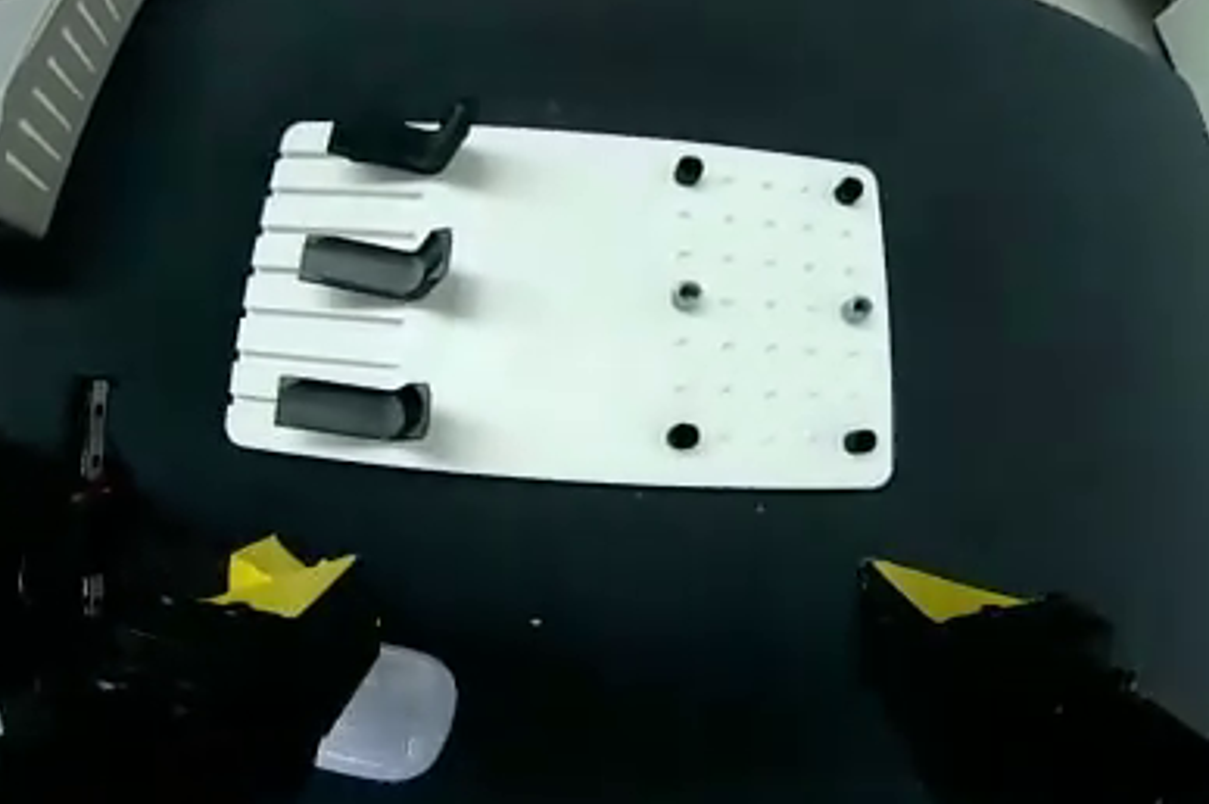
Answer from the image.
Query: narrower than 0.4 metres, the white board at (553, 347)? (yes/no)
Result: yes
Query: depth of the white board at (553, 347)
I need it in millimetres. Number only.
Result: 276
